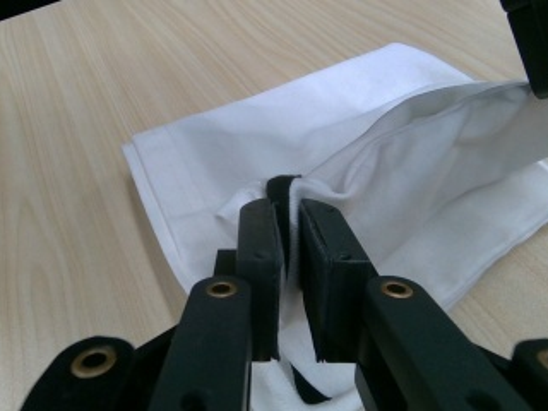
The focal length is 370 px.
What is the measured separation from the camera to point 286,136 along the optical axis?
0.21 m

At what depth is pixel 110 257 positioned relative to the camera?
0.19m

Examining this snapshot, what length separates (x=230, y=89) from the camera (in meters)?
0.26

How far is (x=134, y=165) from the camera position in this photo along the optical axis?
197 mm

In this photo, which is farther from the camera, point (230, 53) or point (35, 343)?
point (230, 53)

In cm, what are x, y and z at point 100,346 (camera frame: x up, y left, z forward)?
(-2.3, 2.8, 5.8)

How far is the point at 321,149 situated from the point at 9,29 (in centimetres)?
32.2

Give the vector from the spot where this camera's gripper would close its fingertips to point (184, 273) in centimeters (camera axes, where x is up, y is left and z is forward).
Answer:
(-2.2, 4.2, 5.3)

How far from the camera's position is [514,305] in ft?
0.54

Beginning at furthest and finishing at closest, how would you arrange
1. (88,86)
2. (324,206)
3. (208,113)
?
(88,86), (208,113), (324,206)

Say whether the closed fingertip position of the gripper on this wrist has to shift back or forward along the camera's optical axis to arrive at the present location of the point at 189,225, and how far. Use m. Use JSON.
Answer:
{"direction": "forward", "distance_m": 0.068}

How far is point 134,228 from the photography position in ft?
0.64

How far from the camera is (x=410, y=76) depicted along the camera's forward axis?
0.773 feet

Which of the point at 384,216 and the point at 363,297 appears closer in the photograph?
the point at 363,297

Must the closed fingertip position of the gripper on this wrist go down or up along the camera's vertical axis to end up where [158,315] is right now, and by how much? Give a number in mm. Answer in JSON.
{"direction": "down", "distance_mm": 42}

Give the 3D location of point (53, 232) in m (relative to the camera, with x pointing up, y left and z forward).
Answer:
(-0.015, 0.122, 0.197)

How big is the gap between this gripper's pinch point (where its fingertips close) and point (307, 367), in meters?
0.05

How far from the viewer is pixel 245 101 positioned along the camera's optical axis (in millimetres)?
228

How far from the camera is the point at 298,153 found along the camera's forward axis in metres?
0.20

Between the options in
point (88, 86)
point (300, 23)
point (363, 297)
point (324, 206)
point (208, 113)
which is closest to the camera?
point (363, 297)

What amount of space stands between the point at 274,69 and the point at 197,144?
3.91 inches

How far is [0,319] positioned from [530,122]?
9.61 inches

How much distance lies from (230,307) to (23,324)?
0.507 ft

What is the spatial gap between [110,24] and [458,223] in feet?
1.04

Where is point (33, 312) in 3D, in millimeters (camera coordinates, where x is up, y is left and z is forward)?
(-52, 116, 171)

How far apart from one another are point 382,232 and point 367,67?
13.0 centimetres

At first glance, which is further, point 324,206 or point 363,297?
point 324,206
